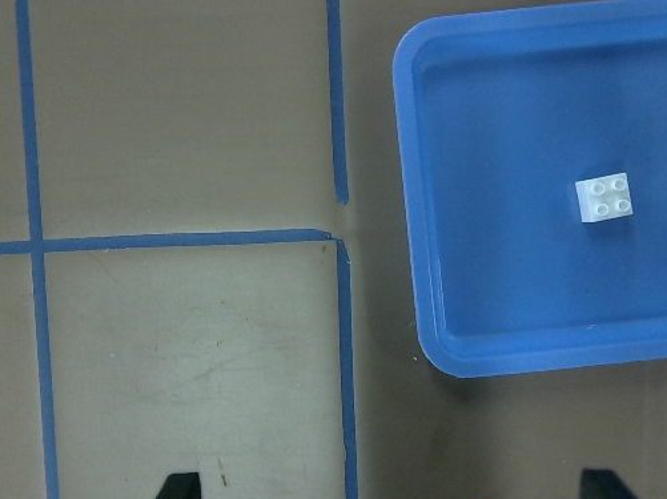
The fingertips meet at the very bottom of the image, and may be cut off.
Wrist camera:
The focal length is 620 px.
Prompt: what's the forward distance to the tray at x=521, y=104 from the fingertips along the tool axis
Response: Roughly 13.4 inches.

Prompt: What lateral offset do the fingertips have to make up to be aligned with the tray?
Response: 4.8 inches right.

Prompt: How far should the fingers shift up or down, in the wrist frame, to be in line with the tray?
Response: Estimate: 5.5 inches up.

